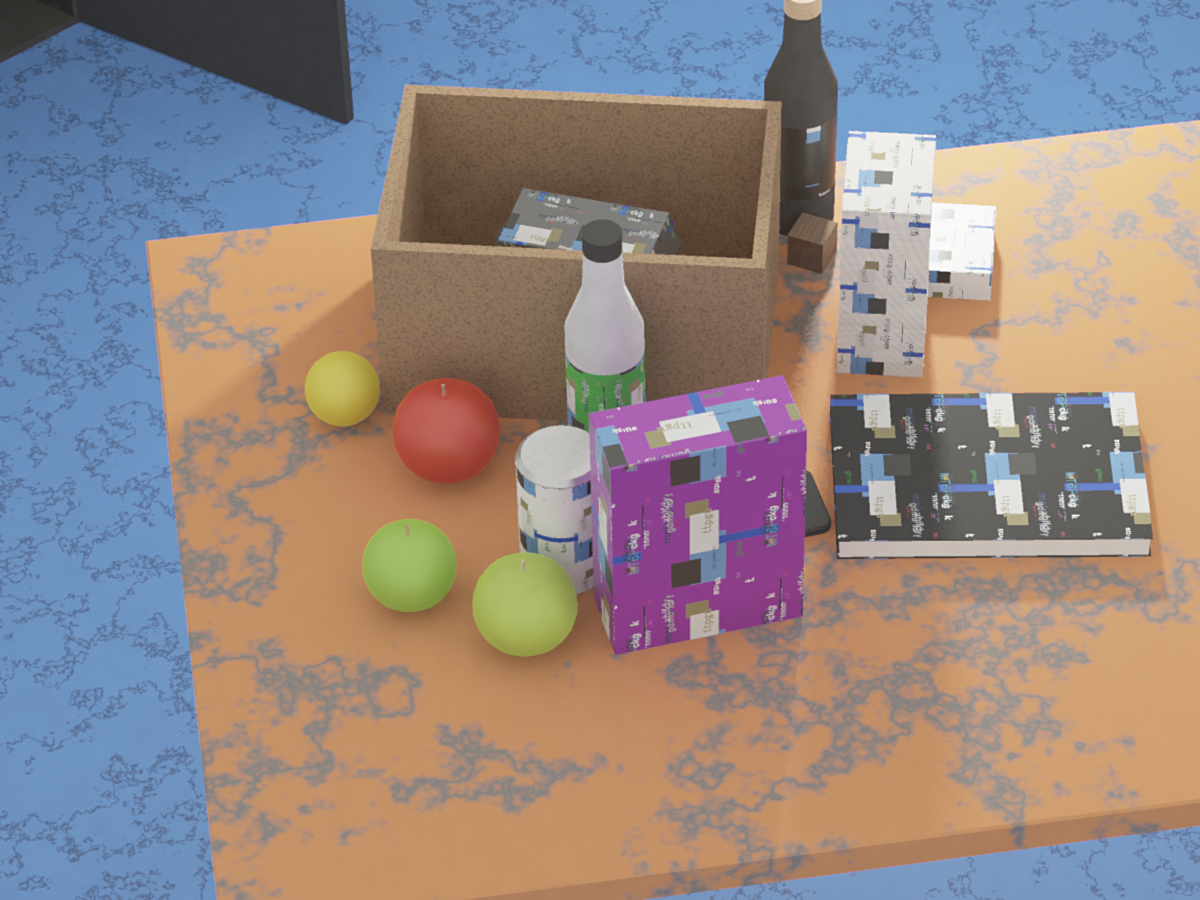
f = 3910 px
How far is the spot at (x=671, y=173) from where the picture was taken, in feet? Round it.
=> 10ft
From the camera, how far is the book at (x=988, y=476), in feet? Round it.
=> 10ft
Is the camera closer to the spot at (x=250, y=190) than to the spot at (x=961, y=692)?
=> no
